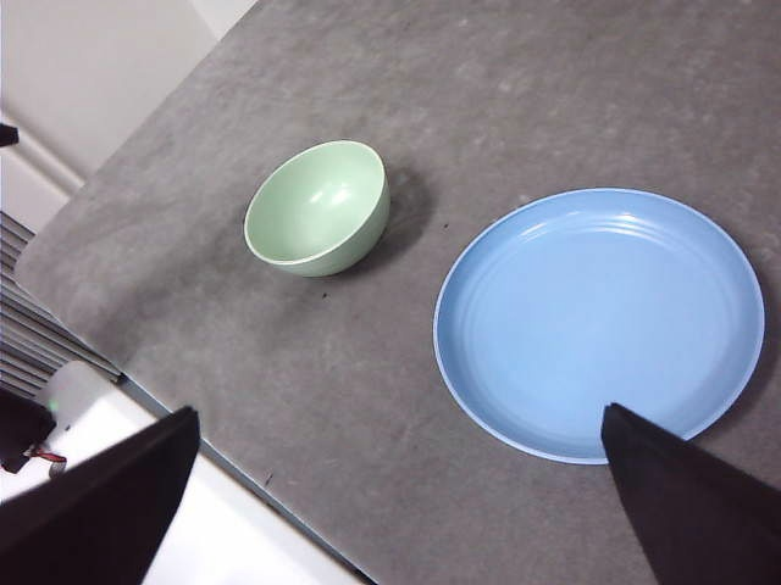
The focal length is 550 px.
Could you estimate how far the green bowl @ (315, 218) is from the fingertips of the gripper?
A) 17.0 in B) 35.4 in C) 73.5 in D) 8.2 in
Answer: A)
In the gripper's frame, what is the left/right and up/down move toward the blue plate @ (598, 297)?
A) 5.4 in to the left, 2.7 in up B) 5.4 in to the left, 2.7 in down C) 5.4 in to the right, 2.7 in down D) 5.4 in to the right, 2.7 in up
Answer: C)
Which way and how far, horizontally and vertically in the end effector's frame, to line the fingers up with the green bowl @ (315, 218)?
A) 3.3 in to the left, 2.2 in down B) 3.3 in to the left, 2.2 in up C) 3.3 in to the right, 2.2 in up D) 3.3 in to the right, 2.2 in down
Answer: A)
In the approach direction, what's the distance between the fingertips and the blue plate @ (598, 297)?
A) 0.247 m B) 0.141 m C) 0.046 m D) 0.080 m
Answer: A)
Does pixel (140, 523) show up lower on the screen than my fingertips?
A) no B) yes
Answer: B)
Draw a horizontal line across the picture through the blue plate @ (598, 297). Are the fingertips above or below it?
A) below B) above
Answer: A)
